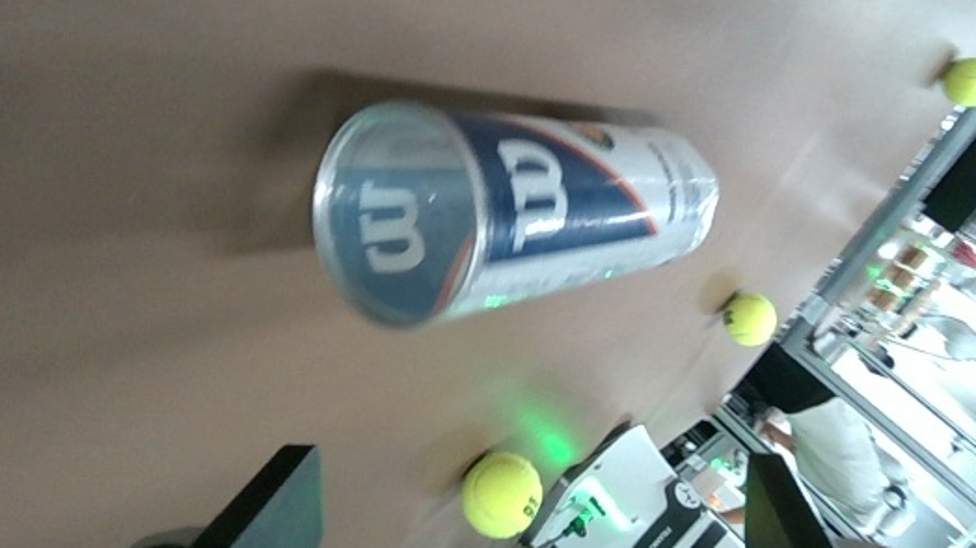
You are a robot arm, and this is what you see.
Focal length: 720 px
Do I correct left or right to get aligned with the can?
left
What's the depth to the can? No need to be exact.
24 centimeters
